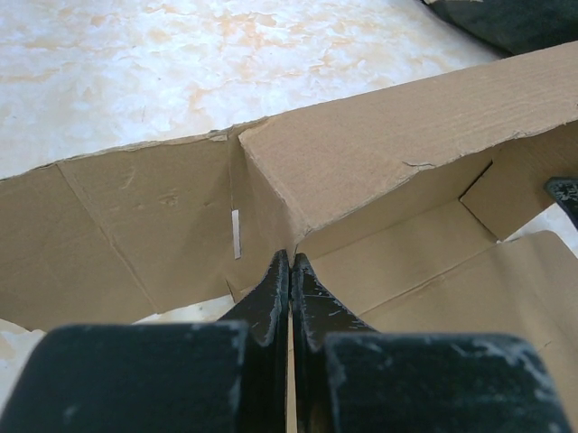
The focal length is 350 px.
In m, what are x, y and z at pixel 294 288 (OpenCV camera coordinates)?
(0.000, 0.022, 0.107)

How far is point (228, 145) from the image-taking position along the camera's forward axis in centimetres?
16.1

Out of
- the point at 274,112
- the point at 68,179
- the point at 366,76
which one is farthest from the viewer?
the point at 366,76

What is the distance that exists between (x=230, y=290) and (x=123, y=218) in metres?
0.132

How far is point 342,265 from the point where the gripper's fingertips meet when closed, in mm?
174

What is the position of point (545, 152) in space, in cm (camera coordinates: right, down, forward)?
(19.5, -5.0, 27.1)

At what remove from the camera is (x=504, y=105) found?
0.176 metres

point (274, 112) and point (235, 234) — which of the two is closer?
point (235, 234)

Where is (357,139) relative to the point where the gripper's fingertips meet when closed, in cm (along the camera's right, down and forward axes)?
(2.7, -5.4, 0.7)

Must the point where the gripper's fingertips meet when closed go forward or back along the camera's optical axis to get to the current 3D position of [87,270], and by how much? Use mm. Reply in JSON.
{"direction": "forward", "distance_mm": 38}

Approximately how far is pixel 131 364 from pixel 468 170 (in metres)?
0.342

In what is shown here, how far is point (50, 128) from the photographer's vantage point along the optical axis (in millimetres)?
333

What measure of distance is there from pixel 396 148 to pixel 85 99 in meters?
0.339

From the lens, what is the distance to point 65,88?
0.357 m

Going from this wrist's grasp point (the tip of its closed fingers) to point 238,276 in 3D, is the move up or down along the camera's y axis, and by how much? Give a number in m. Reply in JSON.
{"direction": "down", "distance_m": 0.026}

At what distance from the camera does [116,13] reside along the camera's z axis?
420 millimetres

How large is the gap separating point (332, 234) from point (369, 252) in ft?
0.159

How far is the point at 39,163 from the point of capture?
314 millimetres

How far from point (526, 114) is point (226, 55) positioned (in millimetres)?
344

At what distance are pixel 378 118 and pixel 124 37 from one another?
1.219 ft

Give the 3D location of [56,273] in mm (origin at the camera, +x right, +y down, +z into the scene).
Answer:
(-121, 29, 178)

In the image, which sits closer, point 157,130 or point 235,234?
point 235,234

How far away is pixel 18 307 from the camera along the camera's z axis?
18.5cm

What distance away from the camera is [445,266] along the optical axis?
33.0cm

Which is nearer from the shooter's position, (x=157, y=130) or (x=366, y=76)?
(x=157, y=130)

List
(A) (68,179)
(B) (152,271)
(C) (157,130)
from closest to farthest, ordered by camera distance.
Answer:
1. (A) (68,179)
2. (B) (152,271)
3. (C) (157,130)

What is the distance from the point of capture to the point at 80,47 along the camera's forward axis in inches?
15.22
